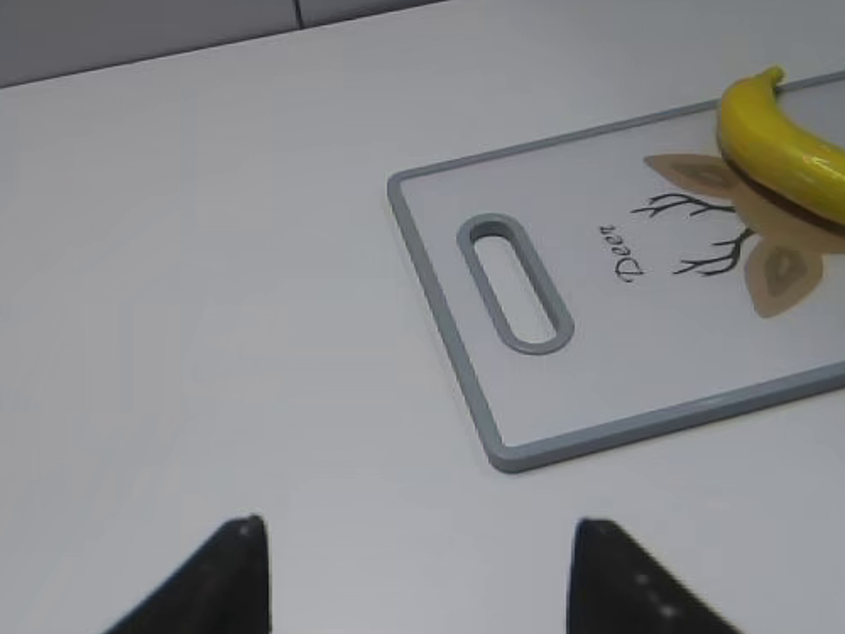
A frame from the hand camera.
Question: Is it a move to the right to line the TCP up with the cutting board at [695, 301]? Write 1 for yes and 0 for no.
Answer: 1

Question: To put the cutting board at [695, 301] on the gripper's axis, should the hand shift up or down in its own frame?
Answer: down

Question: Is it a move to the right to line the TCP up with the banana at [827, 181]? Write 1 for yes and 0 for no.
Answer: 1

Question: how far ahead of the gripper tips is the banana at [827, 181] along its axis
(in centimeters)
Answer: 35.2 centimeters

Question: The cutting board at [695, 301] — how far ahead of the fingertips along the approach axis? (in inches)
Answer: 12.7 inches

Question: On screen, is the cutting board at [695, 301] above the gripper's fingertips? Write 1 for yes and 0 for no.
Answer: 1

